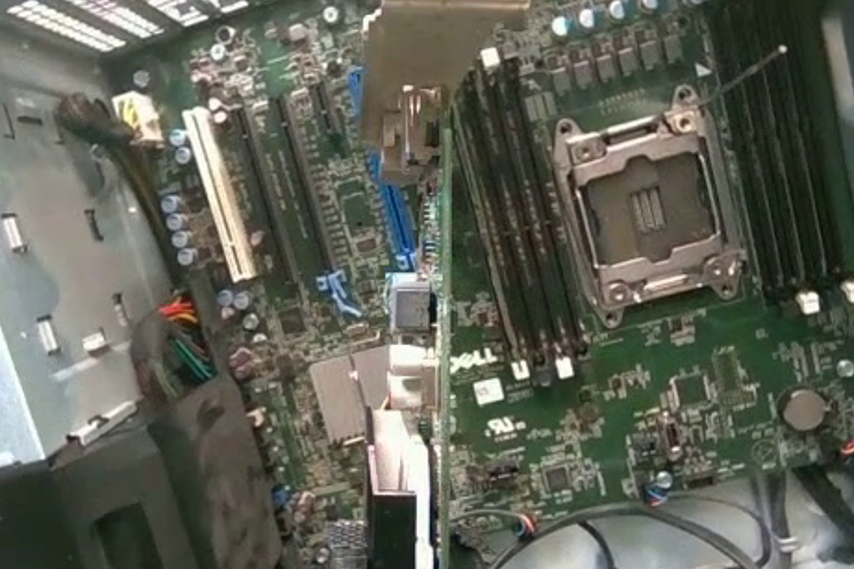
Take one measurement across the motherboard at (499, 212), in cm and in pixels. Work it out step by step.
True size: about 31.2 cm
Edges: (194, 292), (834, 126)
Apparent size = sqrt((834 - 194)^2 + (292 - 126)^2) = 661 px
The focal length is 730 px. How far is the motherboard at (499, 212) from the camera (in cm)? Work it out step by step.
Depth = focal length * true size / apparent size = 730 * 31.2 / 661 = 34.5 cm
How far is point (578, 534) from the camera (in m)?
0.388
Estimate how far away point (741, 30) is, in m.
0.328
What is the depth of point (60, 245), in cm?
28.7
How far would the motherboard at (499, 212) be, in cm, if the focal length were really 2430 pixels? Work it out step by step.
Depth = focal length * true size / apparent size = 2430 * 31.2 / 661 = 114.7 cm
